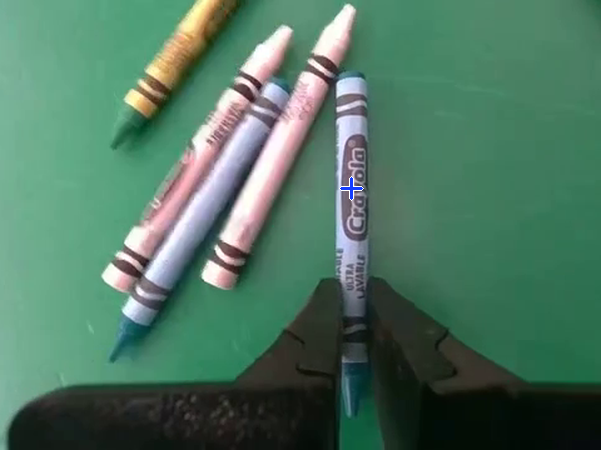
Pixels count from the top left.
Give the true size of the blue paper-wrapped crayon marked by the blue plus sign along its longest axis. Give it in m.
0.09 m
